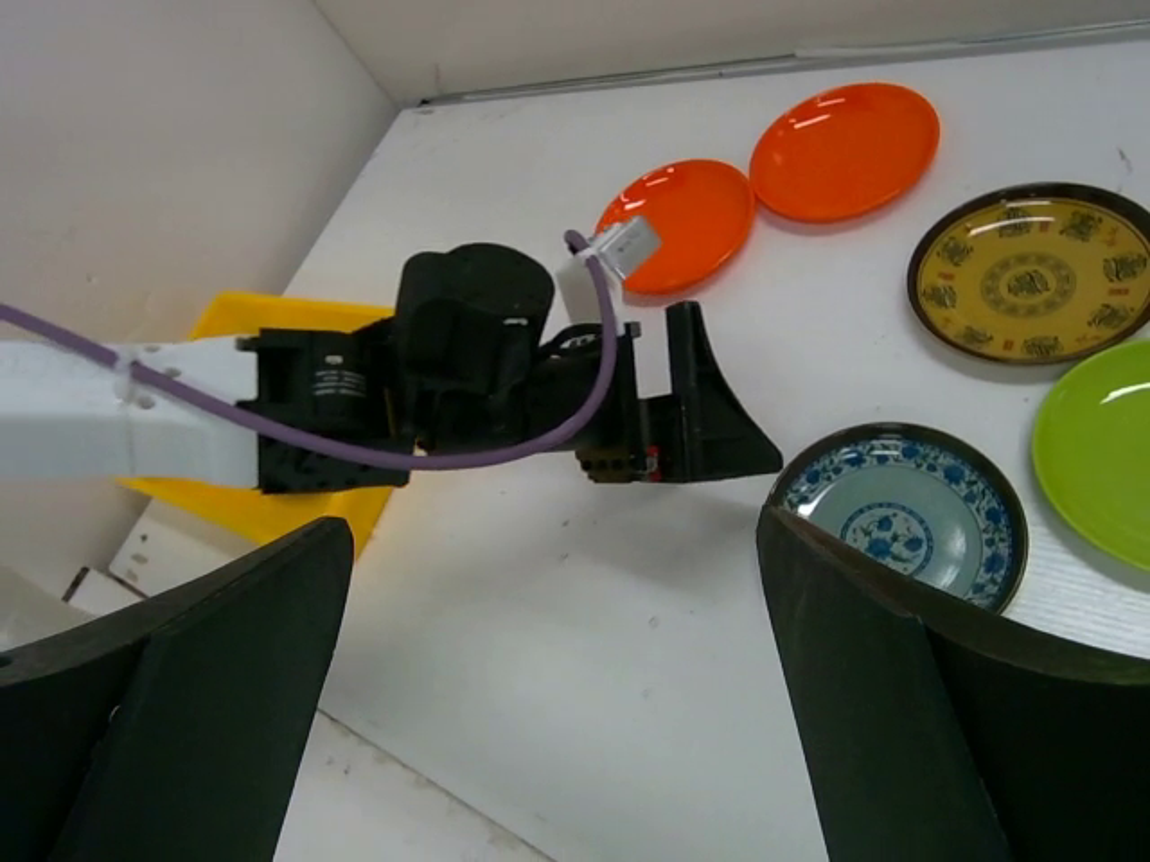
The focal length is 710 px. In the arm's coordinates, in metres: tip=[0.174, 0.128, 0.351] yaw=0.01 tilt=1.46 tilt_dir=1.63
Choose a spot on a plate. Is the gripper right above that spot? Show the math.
Plate: pixel (899, 512)
Where the gripper would land: (817, 759)
Gap right in the picture ~ 0.076 m
Gap up in the picture ~ 0.136 m
Picture right, in the arm's axes = (cos(yaw), sin(yaw)) = (cos(0.01), sin(0.01)) = (1.000, 0.010)
Picture up, in the arm's axes = (-sin(yaw), cos(yaw)) = (-0.010, 1.000)
Move = gap right * picture right + gap up * picture up = 0.076 * (1.000, 0.010) + 0.136 * (-0.010, 1.000) = (0.075, 0.137) m
New position = tip + move = (0.174, 0.128) + (0.075, 0.137) = (0.249, 0.265) m
Length of the move = sqrt(0.075**2 + 0.137**2) = 0.156 m
Lined up (within 0.02 m)? 0.156 >= 0.02, so no
